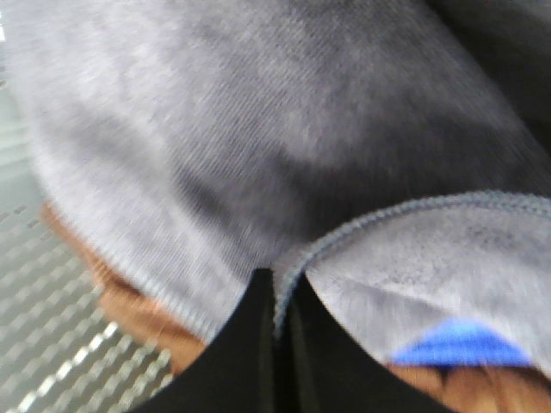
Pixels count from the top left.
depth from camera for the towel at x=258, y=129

Depth: 129 millimeters.

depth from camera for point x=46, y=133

Depth: 161 millimeters.

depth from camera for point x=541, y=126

Depth: 125 millimeters.

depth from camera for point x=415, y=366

Depth: 188 millimeters.

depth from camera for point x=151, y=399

Depth: 63 millimeters.

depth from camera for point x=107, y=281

Depth: 204 millimeters.

